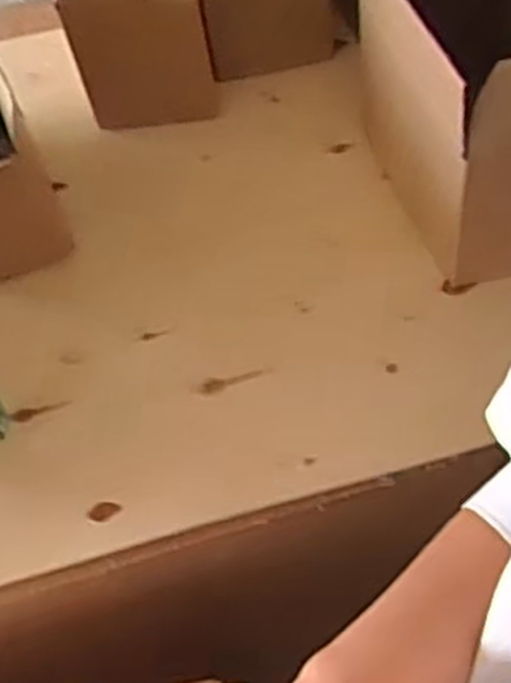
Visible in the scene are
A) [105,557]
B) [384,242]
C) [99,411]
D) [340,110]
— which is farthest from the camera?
[340,110]

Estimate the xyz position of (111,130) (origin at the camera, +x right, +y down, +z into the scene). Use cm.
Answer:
(-15.6, -22.8, 94.7)

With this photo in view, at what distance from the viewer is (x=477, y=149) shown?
639mm

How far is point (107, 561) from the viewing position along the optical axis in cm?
66.3

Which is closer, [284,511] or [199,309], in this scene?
[284,511]

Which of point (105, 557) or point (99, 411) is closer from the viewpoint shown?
point (105, 557)

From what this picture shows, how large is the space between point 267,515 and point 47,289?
0.983 ft

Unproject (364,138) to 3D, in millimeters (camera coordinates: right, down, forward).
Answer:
(112, -209, 895)

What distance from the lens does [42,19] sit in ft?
3.470

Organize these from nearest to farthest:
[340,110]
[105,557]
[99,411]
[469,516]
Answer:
[469,516] < [105,557] < [99,411] < [340,110]

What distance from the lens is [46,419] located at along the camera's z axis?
735mm

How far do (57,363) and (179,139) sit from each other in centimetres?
29.7

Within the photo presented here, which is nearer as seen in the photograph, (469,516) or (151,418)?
(469,516)

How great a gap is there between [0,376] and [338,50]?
0.513 metres

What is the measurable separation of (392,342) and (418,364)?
31 mm

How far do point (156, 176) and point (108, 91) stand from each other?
0.108 m

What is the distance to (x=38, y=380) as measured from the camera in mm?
755

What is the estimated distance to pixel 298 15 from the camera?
898 mm

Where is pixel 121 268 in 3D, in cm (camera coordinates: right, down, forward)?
(-12.3, -6.7, 81.3)

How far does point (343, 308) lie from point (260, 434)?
144 mm

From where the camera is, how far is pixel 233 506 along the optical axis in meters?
0.668

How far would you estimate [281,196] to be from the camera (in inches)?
34.32

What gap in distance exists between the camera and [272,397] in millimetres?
723
